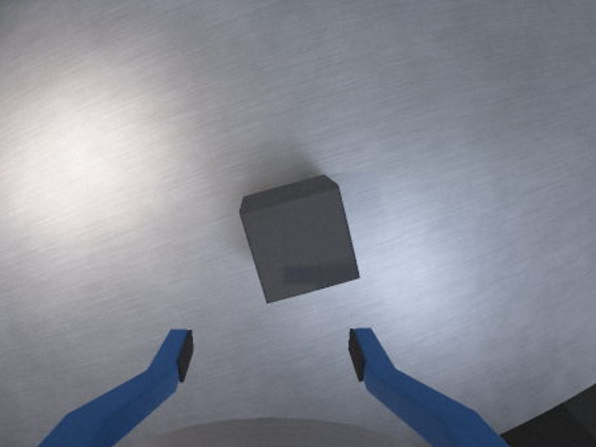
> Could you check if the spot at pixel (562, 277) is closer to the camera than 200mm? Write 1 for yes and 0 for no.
0
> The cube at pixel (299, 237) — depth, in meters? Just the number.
0.222
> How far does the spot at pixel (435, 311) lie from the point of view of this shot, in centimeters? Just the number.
30.1
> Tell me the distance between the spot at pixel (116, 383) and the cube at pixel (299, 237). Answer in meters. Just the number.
0.202
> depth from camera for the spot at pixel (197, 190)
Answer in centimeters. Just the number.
26.6
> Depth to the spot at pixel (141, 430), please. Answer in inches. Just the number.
12.0
